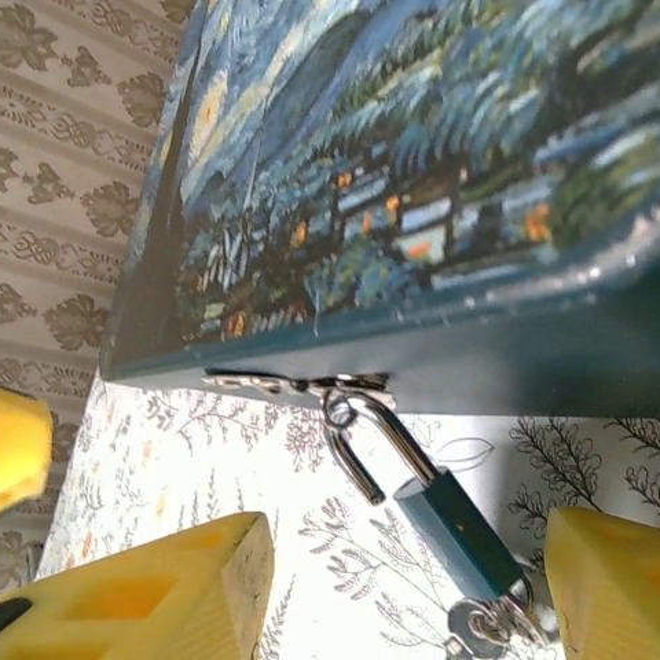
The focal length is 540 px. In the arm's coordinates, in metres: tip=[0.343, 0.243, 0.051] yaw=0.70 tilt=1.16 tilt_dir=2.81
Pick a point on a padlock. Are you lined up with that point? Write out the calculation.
Padlock: pixel (433, 501)
Going straight down, the gripper lands at: (430, 535)
Offset right in the picture ~ 0.004 m
Offset up in the picture ~ 0.006 m
Picture right, in the arm's axes = (cos(yaw), sin(yaw)) = (cos(0.70), sin(0.70)) = (0.765, 0.644)
Picture up, in the arm's axes = (-sin(yaw), cos(yaw)) = (-0.644, 0.765)
Move = offset right * picture right + offset up * picture up = 0.004 * (0.765, 0.644) + 0.006 * (-0.644, 0.765) = (-0.001, 0.007) m
Goal = tip + move = (0.343, 0.243) + (-0.001, 0.007) = (0.342, 0.250) m
Distance to move = sqrt((-0.001)**2 + 0.007**2) = 0.007 m
Lined up (within 0.02 m)? 0.007 < 0.02, so yes
